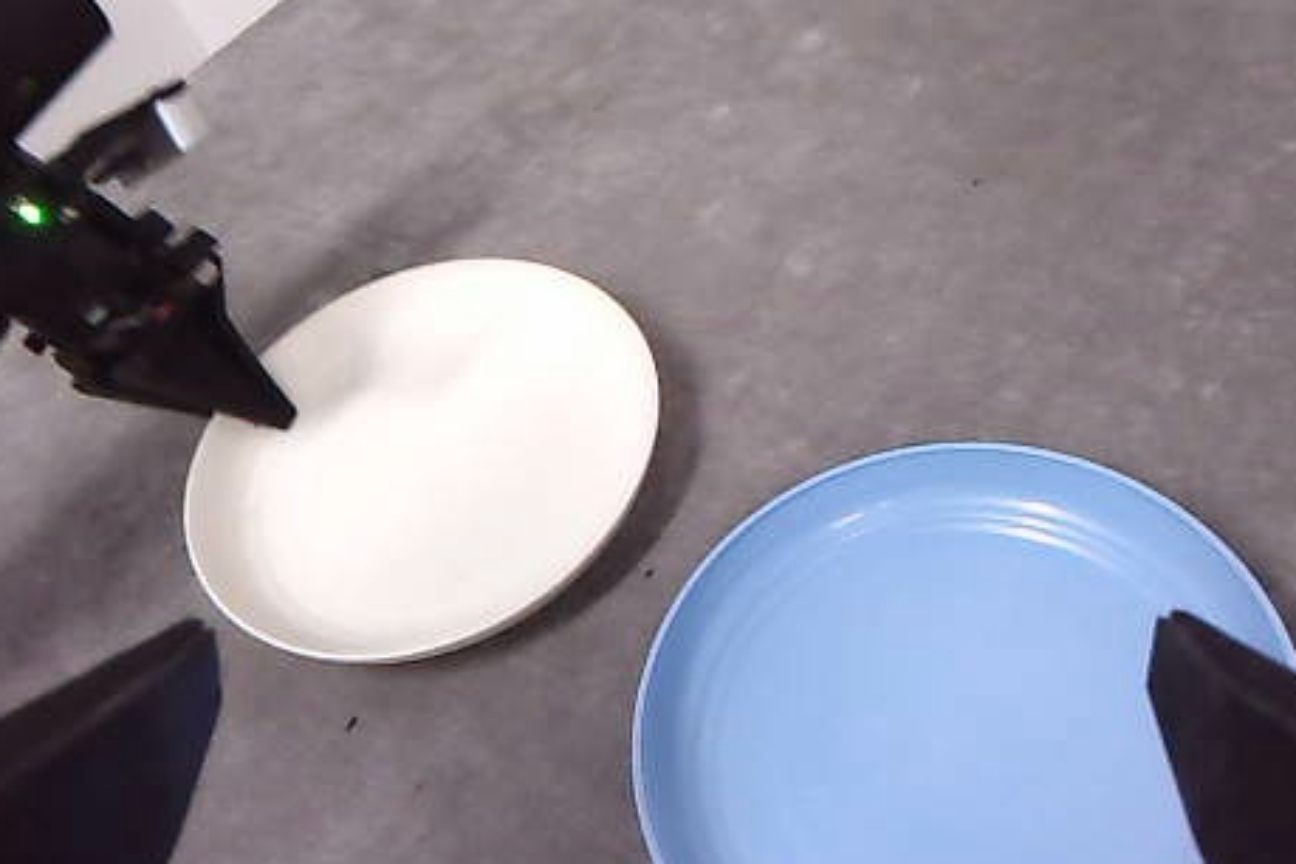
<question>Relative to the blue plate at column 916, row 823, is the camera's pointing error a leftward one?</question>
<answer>Yes</answer>
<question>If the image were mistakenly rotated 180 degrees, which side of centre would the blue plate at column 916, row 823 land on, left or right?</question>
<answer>Left</answer>
